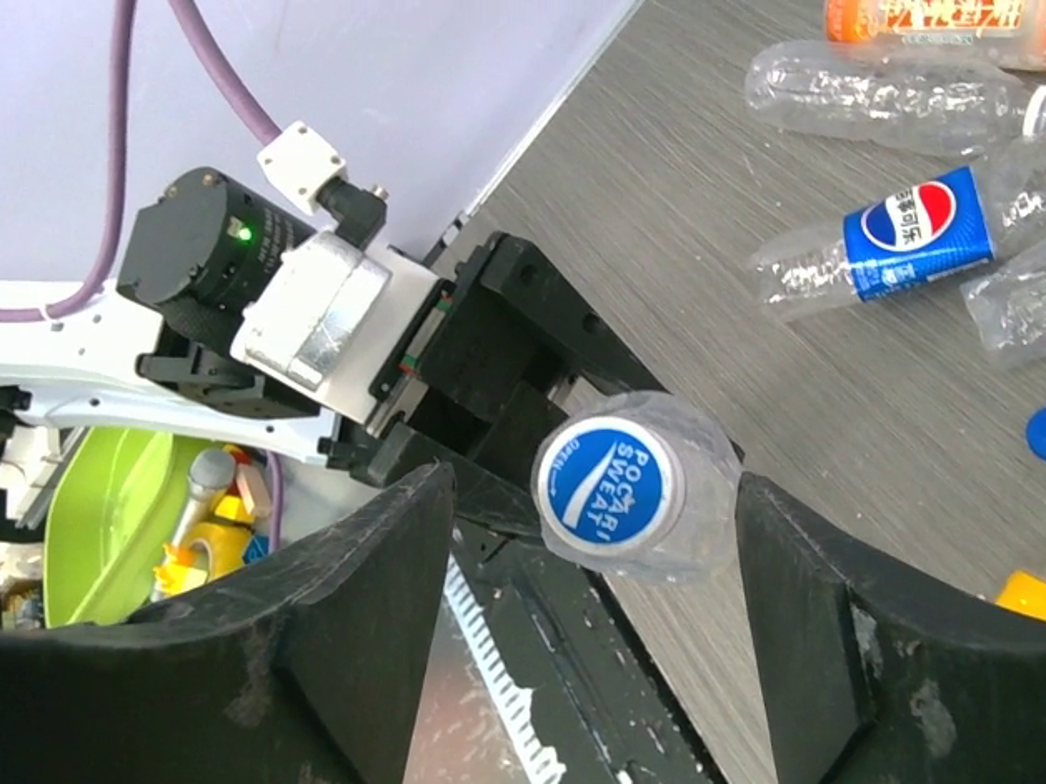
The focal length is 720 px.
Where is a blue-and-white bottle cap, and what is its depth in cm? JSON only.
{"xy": [608, 486], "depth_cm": 14.8}
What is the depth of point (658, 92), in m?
0.65
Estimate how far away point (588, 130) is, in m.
0.69
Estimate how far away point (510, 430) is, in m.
0.29
